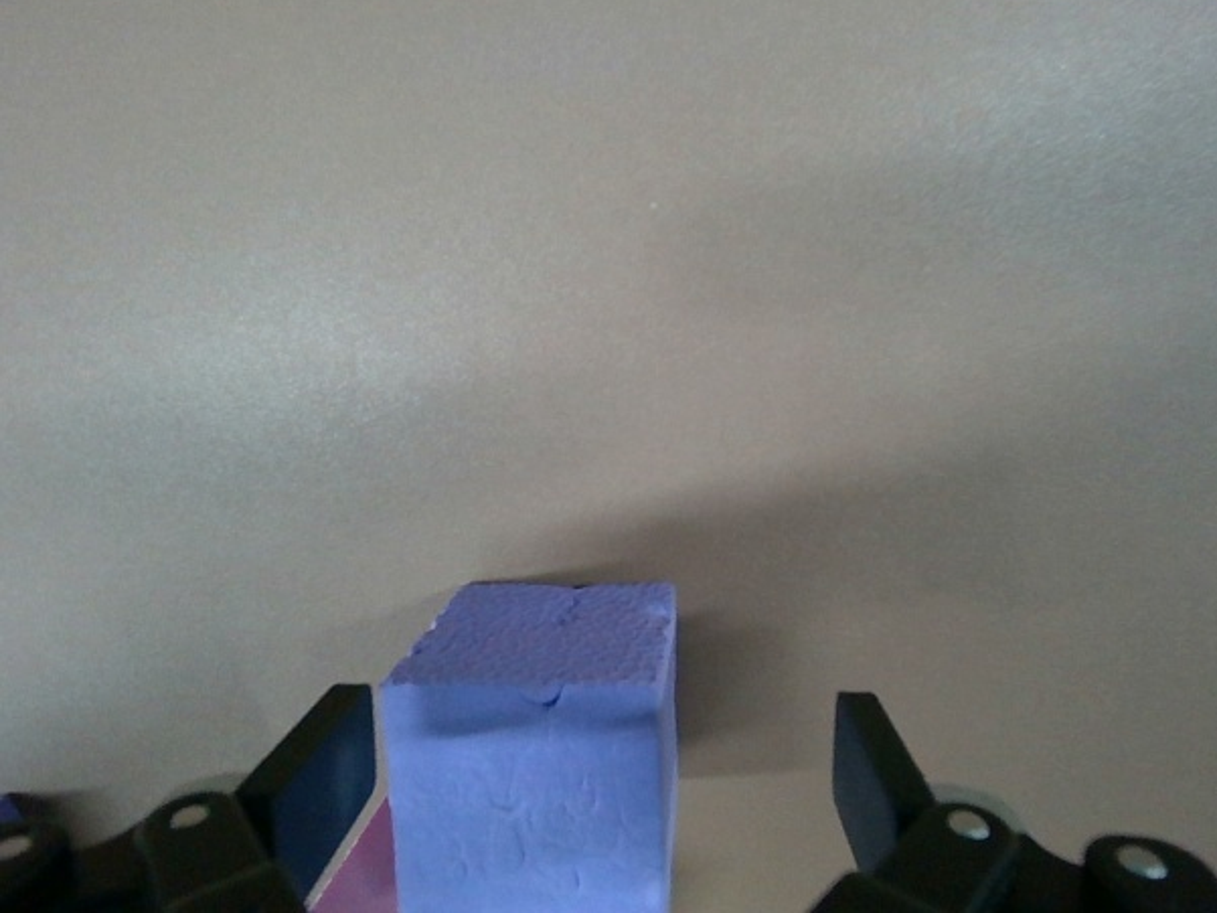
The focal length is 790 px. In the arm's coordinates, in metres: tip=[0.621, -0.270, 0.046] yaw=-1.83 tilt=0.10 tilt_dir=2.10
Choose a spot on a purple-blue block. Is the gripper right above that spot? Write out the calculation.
Purple-blue block: pixel (529, 715)
Where the gripper would land: (605, 732)
Offset right in the picture ≈ -0.015 m
Offset up in the picture ≈ 0.006 m
Picture right, in the arm's axes = (cos(yaw), sin(yaw)) = (cos(-1.83), sin(-1.83)) = (-0.256, -0.967)
Picture up, in the arm's axes = (-sin(yaw), cos(yaw)) = (0.967, -0.256)
Move = offset right × picture right + offset up × picture up = -0.015 × (-0.256, -0.967) + 0.006 × (0.967, -0.256) = (0.010, 0.013) m
Target = tip + move = (0.621, -0.270) + (0.010, 0.013) = (0.631, -0.257) m
Length of the move = √(0.010² + 0.013²) = 0.016 m
Lined up (within 0.02 m)? 0.016 < 0.02, so yes
